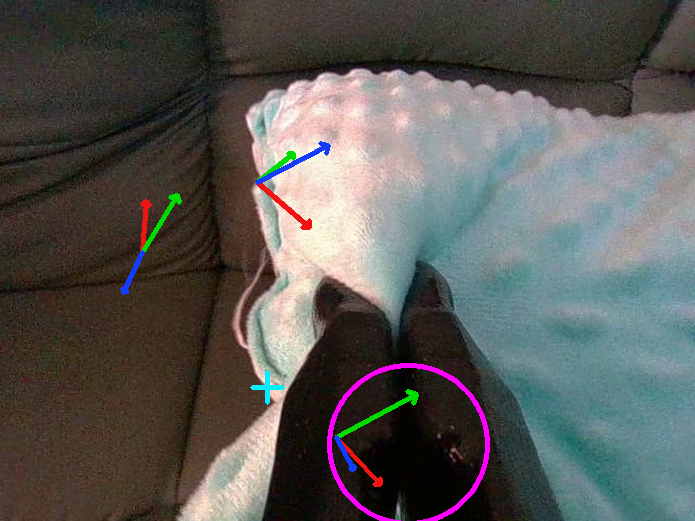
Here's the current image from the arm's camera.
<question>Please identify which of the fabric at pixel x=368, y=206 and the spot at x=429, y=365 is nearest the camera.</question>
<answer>The spot at x=429, y=365.</answer>
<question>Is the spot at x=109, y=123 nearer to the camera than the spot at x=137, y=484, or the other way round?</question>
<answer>The spot at x=137, y=484.</answer>
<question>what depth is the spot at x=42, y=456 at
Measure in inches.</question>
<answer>15.4 in.</answer>
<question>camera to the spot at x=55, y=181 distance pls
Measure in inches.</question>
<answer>18.9 in.</answer>
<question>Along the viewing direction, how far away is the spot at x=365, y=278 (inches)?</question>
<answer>3.4 in.</answer>
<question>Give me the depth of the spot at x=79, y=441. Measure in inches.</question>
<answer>15.9 in.</answer>
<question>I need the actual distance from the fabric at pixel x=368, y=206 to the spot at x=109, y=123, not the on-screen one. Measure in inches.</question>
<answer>19.2 in.</answer>
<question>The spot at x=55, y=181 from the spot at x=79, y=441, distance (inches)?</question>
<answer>10.9 in.</answer>
